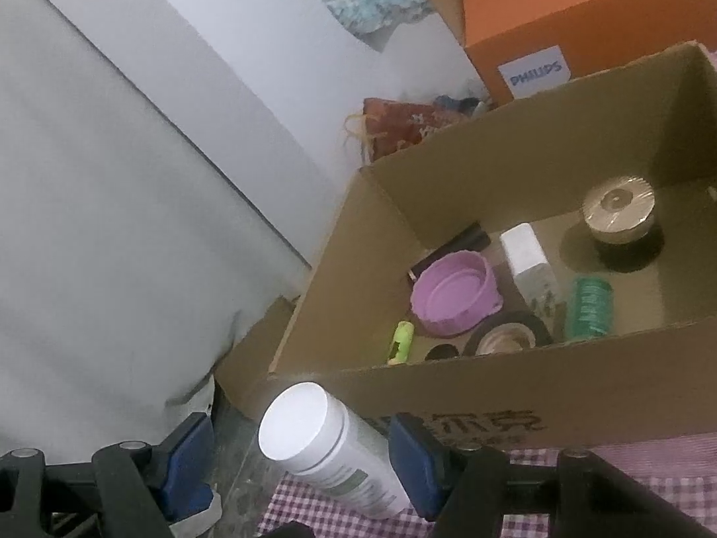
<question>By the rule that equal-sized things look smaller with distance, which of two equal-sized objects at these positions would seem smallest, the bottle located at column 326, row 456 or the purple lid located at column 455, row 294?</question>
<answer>the purple lid</answer>
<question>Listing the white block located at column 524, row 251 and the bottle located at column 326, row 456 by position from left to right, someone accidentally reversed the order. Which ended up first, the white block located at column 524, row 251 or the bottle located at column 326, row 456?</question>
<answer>the white block</answer>
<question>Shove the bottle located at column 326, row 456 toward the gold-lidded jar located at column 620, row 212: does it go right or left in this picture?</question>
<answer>right</answer>
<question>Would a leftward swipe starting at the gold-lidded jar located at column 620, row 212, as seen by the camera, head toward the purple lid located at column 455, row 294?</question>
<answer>yes</answer>
